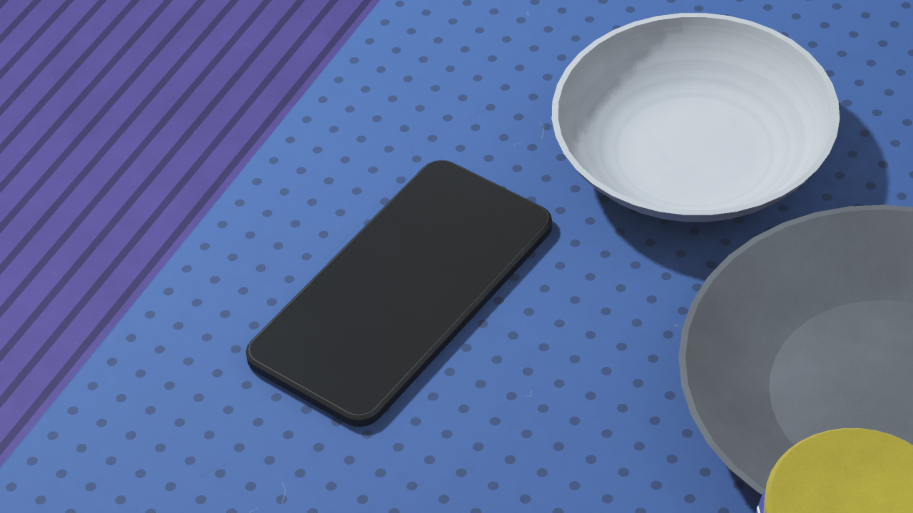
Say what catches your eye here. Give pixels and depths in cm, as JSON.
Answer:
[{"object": "phone", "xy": [399, 292], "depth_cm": 110.2}]

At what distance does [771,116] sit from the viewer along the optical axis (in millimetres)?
1167

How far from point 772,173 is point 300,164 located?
232 millimetres

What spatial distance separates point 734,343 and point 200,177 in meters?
1.026

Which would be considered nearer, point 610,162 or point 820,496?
point 820,496

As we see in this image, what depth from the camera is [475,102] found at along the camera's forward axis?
119.4 cm

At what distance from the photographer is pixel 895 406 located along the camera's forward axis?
1048 millimetres

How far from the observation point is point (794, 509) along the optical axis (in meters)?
0.884

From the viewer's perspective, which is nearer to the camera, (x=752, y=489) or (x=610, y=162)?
(x=752, y=489)

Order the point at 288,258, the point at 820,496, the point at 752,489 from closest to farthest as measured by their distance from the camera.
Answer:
the point at 820,496, the point at 752,489, the point at 288,258

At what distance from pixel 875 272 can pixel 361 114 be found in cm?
27.3

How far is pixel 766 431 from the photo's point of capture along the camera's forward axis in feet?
3.405

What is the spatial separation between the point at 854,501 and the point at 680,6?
0.415 metres

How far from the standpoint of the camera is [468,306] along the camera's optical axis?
3.589 ft

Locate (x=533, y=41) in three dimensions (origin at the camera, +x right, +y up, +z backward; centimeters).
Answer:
(4.0, 11.1, -122.2)

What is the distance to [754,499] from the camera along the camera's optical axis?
1.023 meters

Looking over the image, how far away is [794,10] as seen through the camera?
1.228 metres

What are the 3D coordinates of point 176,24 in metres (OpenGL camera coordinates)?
(-0.255, 0.212, -2.157)
